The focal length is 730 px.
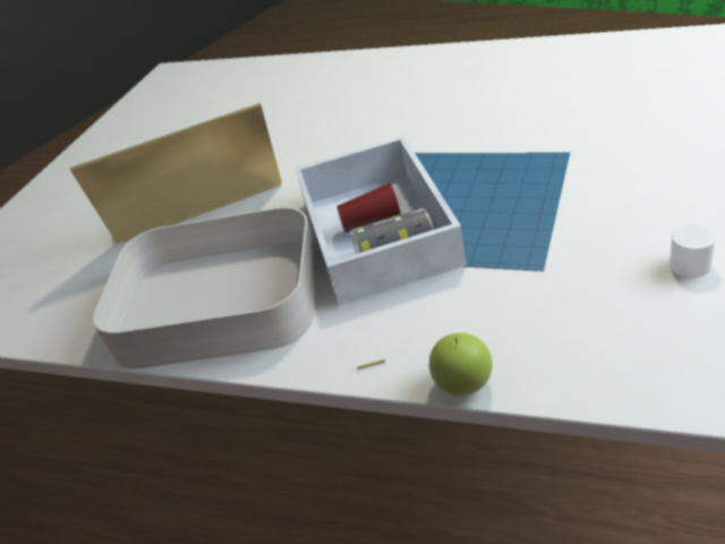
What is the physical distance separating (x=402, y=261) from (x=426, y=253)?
3.7 centimetres

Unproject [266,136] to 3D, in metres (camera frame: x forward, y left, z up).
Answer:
(1.274, 0.168, 0.237)

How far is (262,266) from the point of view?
119.3 centimetres

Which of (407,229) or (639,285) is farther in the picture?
(407,229)

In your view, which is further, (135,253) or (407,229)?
(135,253)

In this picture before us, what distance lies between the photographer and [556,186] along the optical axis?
1203mm

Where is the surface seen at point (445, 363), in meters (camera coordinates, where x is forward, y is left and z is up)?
(0.867, -0.099, -0.109)

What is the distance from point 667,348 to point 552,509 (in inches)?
25.09

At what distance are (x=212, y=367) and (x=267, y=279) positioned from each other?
0.621ft

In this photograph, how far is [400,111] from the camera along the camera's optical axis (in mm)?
1523

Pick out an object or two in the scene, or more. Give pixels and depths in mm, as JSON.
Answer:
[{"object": "bin", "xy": [210, 287], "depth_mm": 1179}, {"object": "laptop", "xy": [181, 173], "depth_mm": 1266}, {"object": "cylinder", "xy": [692, 251], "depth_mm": 953}, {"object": "cup", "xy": [368, 207], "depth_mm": 1166}]

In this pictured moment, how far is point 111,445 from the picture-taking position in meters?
1.78

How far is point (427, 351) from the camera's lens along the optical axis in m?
0.97

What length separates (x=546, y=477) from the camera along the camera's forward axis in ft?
4.84

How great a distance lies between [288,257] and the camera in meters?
1.20

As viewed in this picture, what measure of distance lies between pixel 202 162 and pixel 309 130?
0.34 metres

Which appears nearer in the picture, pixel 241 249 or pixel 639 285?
pixel 639 285

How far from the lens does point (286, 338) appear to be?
1033 millimetres
